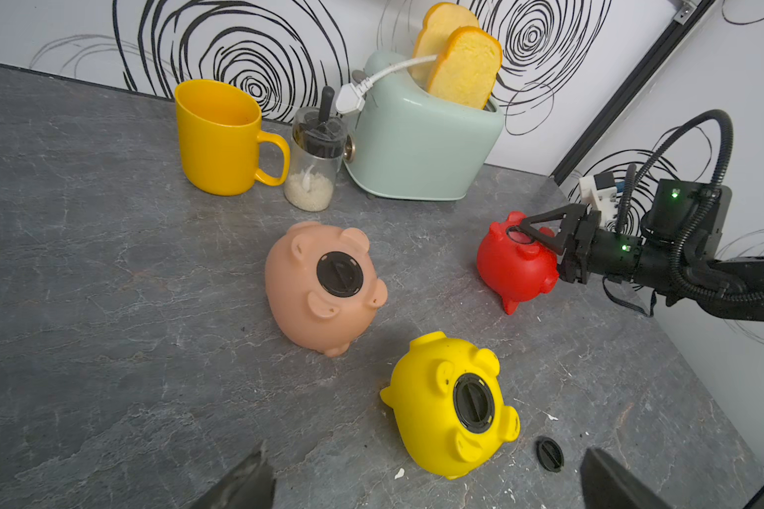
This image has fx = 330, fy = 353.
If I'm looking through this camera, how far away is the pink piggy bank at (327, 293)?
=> around 28.8cm
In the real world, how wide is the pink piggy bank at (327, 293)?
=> around 10.9cm
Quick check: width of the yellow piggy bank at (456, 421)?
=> around 9.6cm
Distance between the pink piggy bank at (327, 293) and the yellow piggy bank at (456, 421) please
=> around 14.7cm
